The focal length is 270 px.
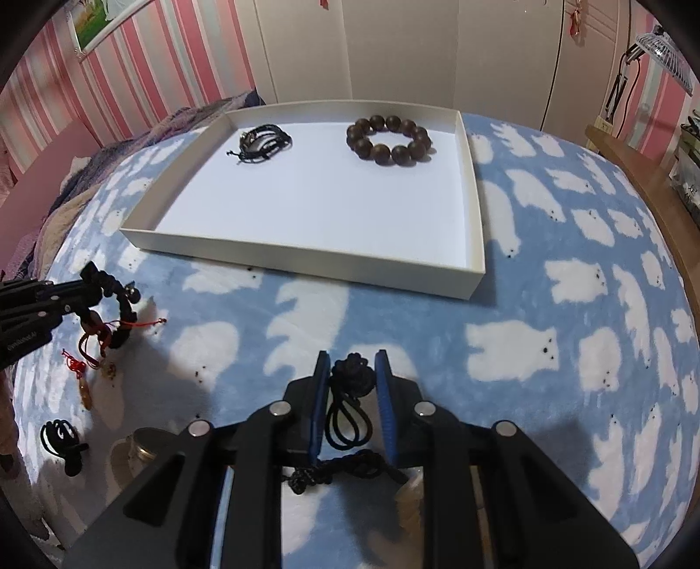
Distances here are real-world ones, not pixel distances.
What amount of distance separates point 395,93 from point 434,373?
1053 mm

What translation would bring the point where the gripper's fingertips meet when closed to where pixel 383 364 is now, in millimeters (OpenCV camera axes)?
(13, -4, -19)

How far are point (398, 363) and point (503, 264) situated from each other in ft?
0.367

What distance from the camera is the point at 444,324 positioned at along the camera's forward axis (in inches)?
6.45

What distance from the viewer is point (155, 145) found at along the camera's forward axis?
1.219ft

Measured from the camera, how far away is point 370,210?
0.217m

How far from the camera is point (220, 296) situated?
0.188 metres

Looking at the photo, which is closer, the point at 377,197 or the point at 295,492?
the point at 295,492

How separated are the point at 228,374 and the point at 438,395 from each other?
0.433 feet

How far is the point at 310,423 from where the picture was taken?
7.6cm

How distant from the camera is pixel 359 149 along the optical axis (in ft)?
0.805

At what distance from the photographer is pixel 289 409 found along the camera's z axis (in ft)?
0.256

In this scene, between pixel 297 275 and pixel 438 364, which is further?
pixel 297 275

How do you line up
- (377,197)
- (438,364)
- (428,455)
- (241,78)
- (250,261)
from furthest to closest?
(241,78) → (377,197) → (250,261) → (438,364) → (428,455)

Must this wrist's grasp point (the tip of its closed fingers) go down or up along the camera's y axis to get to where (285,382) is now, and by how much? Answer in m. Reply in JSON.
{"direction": "down", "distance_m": 0.021}

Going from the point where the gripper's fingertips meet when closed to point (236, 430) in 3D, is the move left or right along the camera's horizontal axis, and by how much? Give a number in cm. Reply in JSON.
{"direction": "left", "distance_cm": 3.6}

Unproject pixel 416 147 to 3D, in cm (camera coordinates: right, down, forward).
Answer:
(6.6, -13.9, 23.7)

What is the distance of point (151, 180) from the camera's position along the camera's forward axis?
296 mm

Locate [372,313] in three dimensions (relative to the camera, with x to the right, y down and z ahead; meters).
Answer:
(0.014, 0.016, 0.172)

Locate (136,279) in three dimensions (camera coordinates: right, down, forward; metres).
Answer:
(-0.212, -0.008, 0.207)

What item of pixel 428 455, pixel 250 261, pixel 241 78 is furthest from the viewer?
pixel 241 78

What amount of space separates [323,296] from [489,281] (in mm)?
119

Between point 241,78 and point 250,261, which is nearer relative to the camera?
point 250,261

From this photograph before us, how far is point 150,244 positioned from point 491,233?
1.018ft

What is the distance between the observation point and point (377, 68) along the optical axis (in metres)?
0.745

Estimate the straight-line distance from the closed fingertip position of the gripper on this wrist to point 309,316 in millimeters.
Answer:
56

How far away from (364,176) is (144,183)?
33.3 cm
